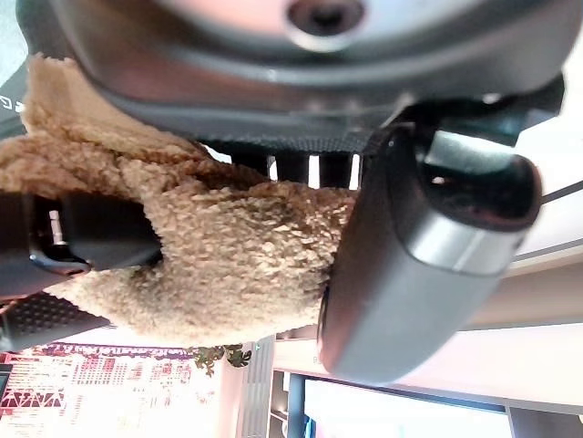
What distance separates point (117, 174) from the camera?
80 millimeters
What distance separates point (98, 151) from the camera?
81 millimeters
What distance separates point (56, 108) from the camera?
84 millimeters
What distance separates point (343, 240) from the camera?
81 millimeters
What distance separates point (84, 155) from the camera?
81 millimeters
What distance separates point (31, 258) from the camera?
66 millimeters
